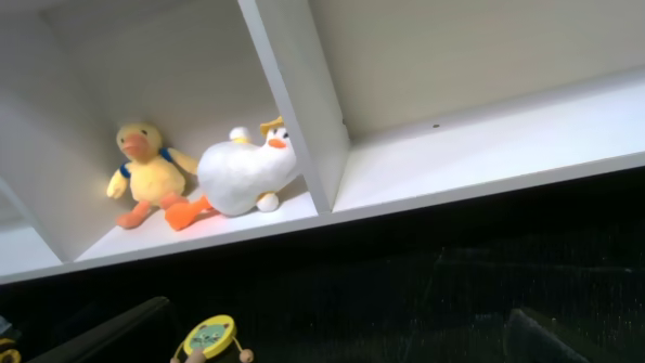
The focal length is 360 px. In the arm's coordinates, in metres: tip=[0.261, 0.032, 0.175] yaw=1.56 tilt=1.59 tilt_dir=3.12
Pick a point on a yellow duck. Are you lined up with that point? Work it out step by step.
Yellow duck: at (143, 172)
Where the gripper would land if lowered straight down: below the picture
Gap right in the picture ≈ -0.277 m
Gap up in the picture ≈ 0.330 m
Picture right, in the arm's axes = (cos(yaw), sin(yaw)) = (cos(1.56), sin(1.56)) = (0.011, 1.000)
Picture up, in the arm's axes = (-sin(yaw), cos(yaw)) = (-1.000, 0.011)
Move = gap right × picture right + gap up × picture up = -0.277 × (0.011, 1.000) + 0.330 × (-1.000, 0.011) = (-0.333, -0.273) m
Target = tip + move = (0.261, 0.032) + (-0.333, -0.273) = (-0.072, -0.241) m
Distance to move = √((-0.333)² + (-0.273)²) = 0.431 m
Lined up (within 0.02 m)? 0.431 ≥ 0.02, so no
